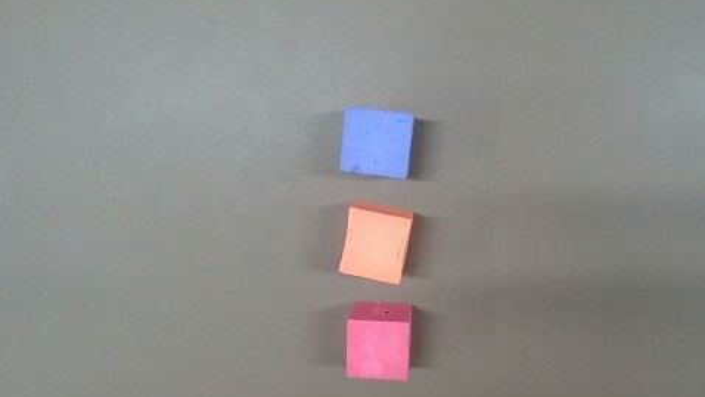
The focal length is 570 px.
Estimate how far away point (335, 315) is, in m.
0.606
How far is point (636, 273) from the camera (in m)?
0.590
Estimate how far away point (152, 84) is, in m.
0.571
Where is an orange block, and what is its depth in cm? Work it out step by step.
Location: (378, 229)
Edge pixels: (369, 277), (382, 205)
Apparent size = sqrt((382 - 369)^2 + (277 - 205)^2) = 73 px
Real size ≈ 7.0 cm
Depth = focal length * real size / apparent size = 570 * 7.0 / 73 = 54.7 cm
